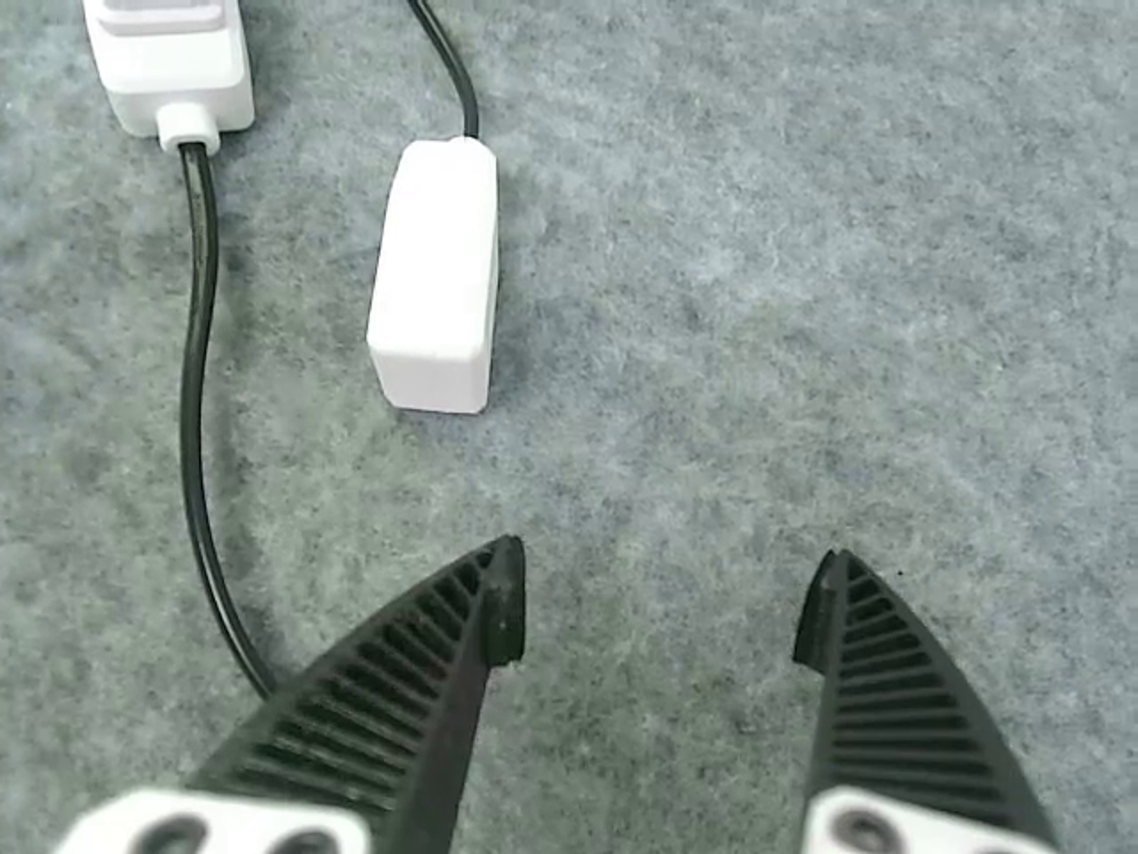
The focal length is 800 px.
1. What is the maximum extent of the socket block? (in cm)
roughly 5.6 centimetres
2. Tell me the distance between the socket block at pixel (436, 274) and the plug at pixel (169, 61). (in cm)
roughly 7.8 centimetres
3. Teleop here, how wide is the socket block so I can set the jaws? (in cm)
roughly 2.3 centimetres
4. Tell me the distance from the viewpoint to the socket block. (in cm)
roughly 15.3 centimetres
